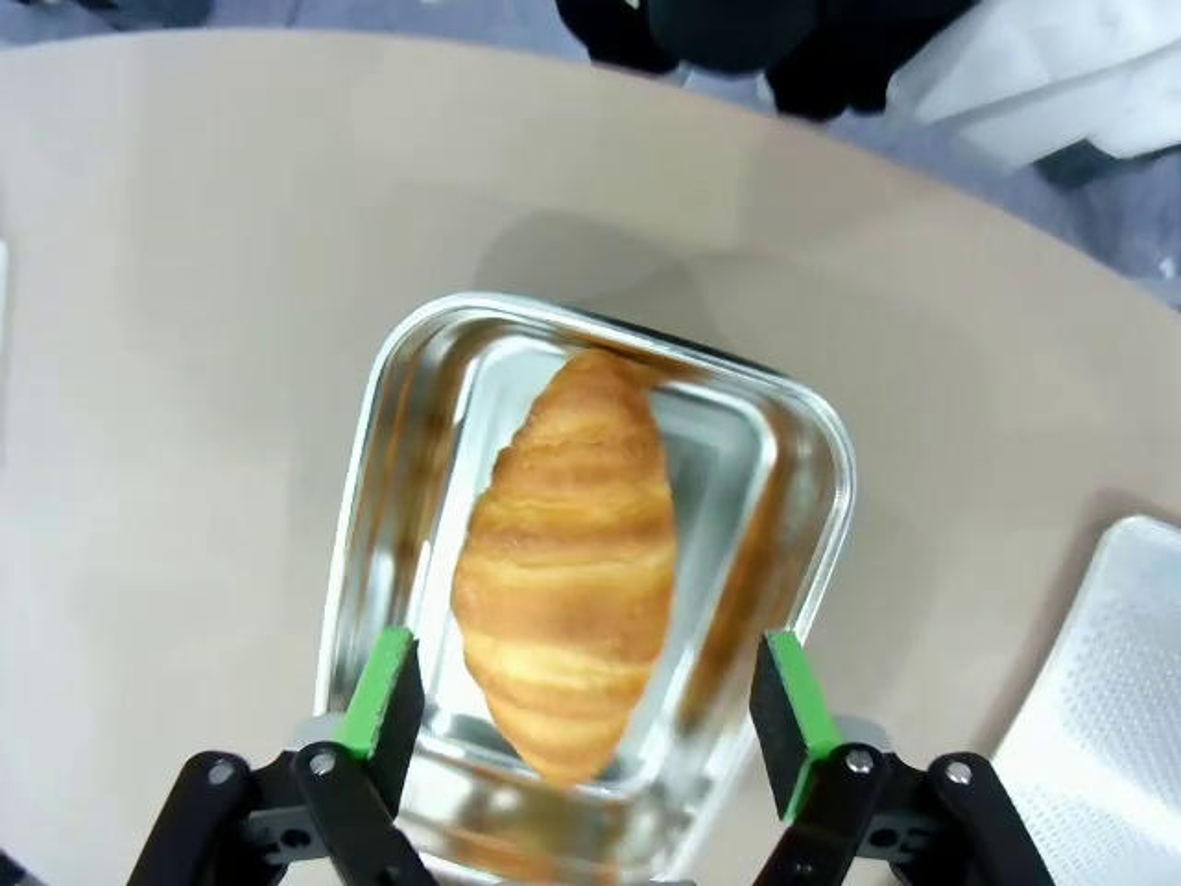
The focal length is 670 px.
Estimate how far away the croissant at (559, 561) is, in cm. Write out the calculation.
Real size: about 6.3 cm
Edge pixels: (467, 534), (671, 596)
Size in the image = sqrt((671 - 467)^2 + (596 - 534)^2) = 213 px
Depth = focal length * real size / size in the image = 670 * 6.3 / 213 = 19.8 cm
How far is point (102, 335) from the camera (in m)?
0.225
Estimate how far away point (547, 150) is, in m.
0.197
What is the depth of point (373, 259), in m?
0.209
